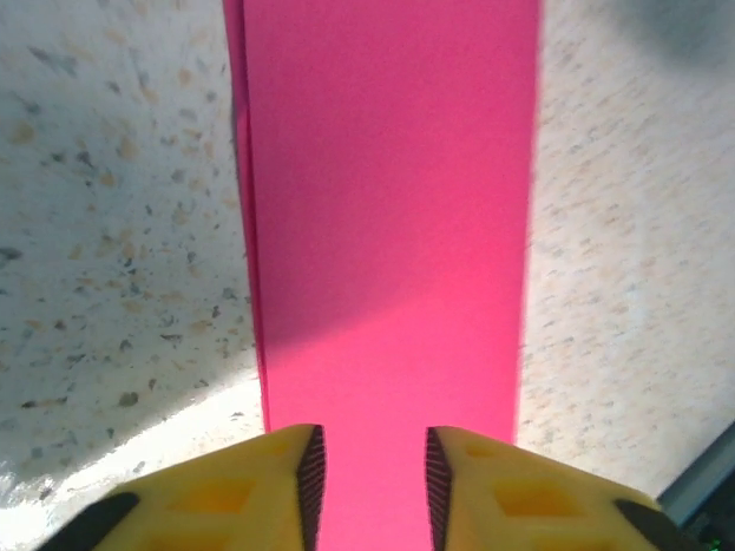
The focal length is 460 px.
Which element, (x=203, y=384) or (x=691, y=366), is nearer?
(x=203, y=384)

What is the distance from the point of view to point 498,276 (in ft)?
0.508

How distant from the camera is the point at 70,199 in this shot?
8.4 cm

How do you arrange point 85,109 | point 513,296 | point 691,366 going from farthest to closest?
point 691,366 > point 513,296 > point 85,109

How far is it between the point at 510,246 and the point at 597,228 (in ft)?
0.172

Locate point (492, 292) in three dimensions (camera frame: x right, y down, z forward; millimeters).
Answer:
(42, 6, 155)

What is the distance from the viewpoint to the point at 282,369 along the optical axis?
0.381 ft

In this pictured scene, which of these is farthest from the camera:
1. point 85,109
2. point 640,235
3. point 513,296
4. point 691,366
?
point 691,366

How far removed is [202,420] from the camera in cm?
10.7

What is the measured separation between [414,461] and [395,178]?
92 mm

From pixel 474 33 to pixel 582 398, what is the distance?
0.158m

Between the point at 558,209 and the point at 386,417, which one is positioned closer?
the point at 386,417

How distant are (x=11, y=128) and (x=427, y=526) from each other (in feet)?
0.538

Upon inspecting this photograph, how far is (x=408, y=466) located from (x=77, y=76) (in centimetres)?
13.6

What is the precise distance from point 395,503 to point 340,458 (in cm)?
3.3

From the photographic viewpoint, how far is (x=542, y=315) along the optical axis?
17.4cm

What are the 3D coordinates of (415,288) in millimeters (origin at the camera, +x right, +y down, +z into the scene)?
(14, 4, 136)

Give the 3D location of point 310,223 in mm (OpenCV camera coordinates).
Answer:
(-14, -13, 112)

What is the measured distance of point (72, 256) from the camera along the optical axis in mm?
86

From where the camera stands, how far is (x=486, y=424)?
0.552 feet

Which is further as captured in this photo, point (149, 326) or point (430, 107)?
point (430, 107)

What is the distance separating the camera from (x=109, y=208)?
8.8 cm

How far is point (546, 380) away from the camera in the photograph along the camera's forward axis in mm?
184
